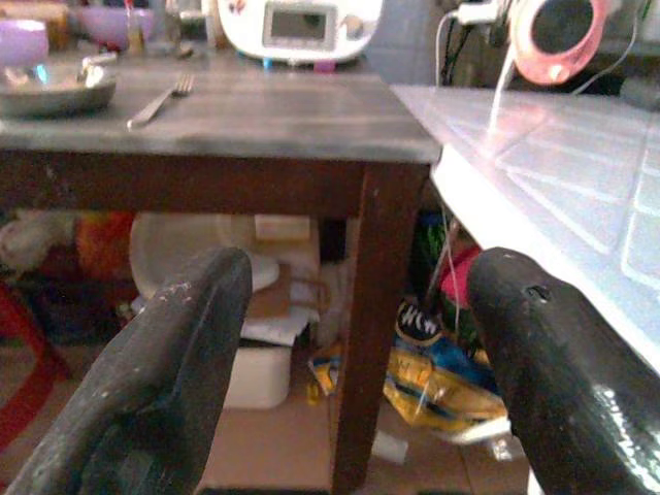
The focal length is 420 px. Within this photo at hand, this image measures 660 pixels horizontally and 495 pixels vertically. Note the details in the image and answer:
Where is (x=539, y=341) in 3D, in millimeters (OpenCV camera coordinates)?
(35, 16, 70)

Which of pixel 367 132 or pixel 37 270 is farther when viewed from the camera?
pixel 37 270

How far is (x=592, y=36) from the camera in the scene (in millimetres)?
593

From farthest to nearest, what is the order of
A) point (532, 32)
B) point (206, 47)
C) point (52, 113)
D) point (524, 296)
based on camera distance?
point (206, 47), point (532, 32), point (52, 113), point (524, 296)

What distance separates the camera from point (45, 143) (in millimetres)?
362

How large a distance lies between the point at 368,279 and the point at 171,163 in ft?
0.793

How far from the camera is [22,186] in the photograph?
0.408m

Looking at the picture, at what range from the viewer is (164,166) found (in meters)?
0.403

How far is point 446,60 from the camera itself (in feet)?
2.865

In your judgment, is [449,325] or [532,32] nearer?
[532,32]

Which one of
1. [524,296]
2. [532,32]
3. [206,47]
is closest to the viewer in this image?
[524,296]

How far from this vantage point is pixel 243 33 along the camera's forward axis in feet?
2.212

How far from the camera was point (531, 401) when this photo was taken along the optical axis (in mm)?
72

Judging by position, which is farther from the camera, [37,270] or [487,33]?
[37,270]

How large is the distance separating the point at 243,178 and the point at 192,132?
0.064 meters

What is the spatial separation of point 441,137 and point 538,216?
0.570ft

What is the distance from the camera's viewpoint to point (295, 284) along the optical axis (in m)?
0.890

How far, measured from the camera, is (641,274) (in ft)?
0.710

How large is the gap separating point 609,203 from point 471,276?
10.04 inches

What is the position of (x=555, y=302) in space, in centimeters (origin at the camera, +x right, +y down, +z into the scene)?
(3.9, 1.0, 7.3)

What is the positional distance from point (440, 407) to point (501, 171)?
56.2 centimetres

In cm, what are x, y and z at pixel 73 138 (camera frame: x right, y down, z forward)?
(-22.6, -9.3, 36.3)

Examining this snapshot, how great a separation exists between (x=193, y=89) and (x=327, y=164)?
238 mm
